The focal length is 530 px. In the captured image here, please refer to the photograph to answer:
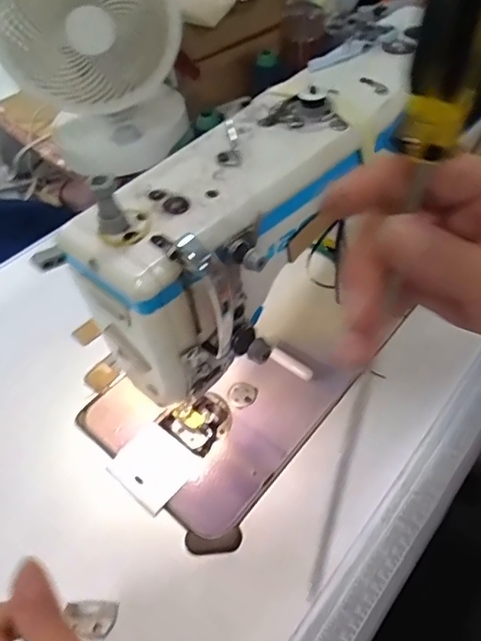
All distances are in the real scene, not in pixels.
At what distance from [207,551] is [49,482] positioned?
0.497 ft

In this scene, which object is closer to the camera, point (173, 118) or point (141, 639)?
point (141, 639)

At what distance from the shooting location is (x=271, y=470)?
17.63 inches

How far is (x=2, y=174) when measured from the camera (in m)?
0.90

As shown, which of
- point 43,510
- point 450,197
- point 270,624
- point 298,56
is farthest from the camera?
point 298,56

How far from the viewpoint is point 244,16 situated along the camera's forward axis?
71.6 centimetres

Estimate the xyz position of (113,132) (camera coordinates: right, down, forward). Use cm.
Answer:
(-17.3, -25.7, 71.3)

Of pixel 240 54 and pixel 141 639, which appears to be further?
pixel 240 54

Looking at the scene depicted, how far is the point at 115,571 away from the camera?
0.41m

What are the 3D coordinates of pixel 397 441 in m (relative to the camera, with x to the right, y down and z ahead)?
(0.142, 0.109, 0.479)

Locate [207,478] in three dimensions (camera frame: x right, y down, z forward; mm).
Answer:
(-27, 130, 449)

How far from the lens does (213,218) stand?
0.32 metres

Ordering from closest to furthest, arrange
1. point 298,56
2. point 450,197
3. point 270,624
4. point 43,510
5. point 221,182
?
point 450,197 < point 221,182 < point 270,624 < point 43,510 < point 298,56

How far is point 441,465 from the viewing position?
448 millimetres

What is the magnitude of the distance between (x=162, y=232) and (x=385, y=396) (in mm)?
281

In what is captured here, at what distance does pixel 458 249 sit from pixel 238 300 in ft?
0.56

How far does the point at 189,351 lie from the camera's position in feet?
1.16

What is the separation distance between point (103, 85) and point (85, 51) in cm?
4.9

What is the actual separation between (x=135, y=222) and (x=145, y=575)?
26.1 cm

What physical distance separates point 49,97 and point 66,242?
41.8cm

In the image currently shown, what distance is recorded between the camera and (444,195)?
0.21 meters

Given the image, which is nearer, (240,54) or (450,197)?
(450,197)

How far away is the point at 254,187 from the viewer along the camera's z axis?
1.127ft
